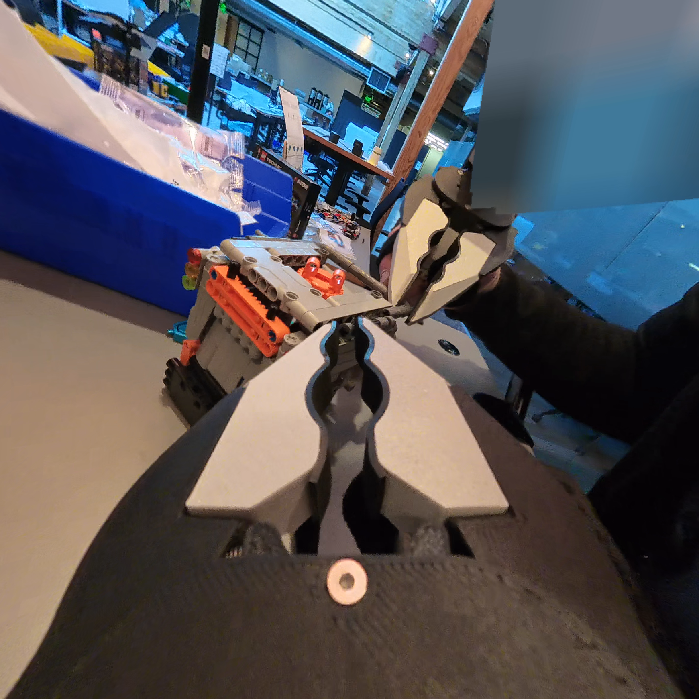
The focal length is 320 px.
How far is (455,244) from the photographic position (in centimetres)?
23.7

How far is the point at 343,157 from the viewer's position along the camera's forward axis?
7.917ft

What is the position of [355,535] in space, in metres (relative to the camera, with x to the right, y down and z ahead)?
(0.004, 0.109, 0.186)

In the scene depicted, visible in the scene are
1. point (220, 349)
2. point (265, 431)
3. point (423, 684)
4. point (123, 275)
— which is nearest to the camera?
point (423, 684)

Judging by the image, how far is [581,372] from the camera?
35.9cm

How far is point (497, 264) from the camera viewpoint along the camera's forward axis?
23.3 centimetres

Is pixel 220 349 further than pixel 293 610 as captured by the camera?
Yes

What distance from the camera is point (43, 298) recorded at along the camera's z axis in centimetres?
22.6

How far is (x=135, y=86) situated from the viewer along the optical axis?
7.507 feet

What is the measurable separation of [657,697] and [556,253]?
4.082 metres

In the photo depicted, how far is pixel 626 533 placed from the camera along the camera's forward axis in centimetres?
26.2

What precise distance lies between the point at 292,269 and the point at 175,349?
12.6cm

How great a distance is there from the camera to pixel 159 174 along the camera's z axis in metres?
0.240

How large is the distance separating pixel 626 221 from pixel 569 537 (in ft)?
12.493

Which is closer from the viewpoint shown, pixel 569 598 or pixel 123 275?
pixel 569 598

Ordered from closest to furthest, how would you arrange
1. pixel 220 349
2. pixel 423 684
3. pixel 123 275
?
pixel 423 684, pixel 220 349, pixel 123 275

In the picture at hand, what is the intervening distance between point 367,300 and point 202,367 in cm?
10.1

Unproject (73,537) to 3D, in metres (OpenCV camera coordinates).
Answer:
(-0.116, 0.079, 0.134)

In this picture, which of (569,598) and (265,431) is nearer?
(569,598)

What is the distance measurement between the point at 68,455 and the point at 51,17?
6556mm

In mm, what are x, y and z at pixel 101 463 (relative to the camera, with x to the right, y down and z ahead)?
(-124, 57, 161)

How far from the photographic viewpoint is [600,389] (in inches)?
14.14
